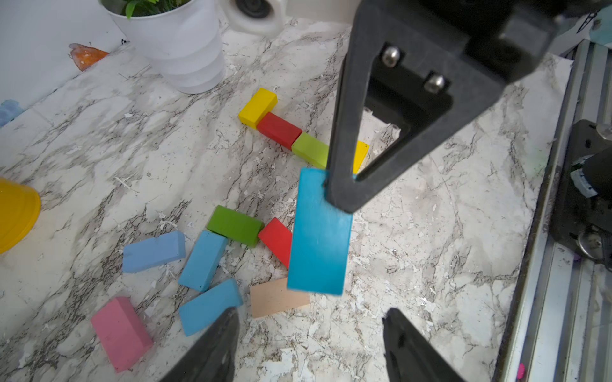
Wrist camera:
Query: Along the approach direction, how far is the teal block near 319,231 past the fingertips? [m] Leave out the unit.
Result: 0.02
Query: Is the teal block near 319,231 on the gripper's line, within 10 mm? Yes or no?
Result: no
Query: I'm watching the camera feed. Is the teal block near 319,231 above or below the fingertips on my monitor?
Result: above
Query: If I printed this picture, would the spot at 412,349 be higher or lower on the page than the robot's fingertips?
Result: lower
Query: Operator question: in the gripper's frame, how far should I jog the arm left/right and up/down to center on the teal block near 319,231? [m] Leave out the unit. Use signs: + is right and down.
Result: (0.01, -0.03)
